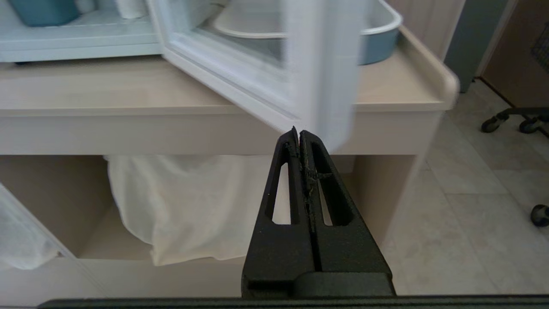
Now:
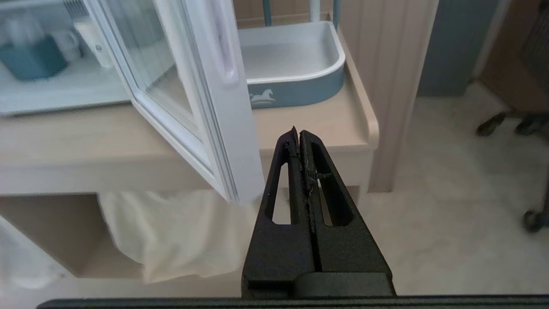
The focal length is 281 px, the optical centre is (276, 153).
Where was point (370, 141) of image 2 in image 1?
[446, 99]
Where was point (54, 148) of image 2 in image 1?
[72, 98]
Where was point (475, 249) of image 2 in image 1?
[485, 241]
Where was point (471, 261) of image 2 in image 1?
[481, 253]
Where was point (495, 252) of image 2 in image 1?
[504, 245]
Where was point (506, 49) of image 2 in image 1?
[511, 48]
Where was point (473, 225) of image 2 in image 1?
[482, 218]
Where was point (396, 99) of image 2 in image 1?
hidden
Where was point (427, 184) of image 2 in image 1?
[435, 176]
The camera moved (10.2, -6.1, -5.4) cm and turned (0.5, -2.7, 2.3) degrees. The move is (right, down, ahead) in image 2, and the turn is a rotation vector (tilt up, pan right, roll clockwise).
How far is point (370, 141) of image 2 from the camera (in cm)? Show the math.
In image 1: (446, 99)
Lens distortion: small
With the camera's turn undone = (446, 99) rotated by (-0.5, 2.7, -2.3) degrees = (462, 93)
Shift in x = 462 - 370 = 92 px
Pixels from centre = 462 - 276 = 186 px
Depth = (focal length * move right - pixels from centre * move ahead) / shift = (281 * 10.2 - 186 * (-5.4)) / 92 = (2866.2 - (-1004.4)) / 92 = 3870.6 / 92 = 42.1 cm
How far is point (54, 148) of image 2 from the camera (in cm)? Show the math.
In image 1: (72, 98)
Lens distortion: small
With the camera's turn undone = (72, 98) rotated by (-0.5, 2.7, -2.3) degrees = (90, 110)
Shift in y = 110 - 148 = -38 px
Pixels from centre = 110 - 153 = -43 px
Depth = (focal length * move down - pixels from centre * move ahead) / shift = (281 * (-6.1) - (-43) * (-5.4)) / (-38) = (-1714.1 - 232.2) / (-38) = -1946.3 / (-38) = 51.2 cm
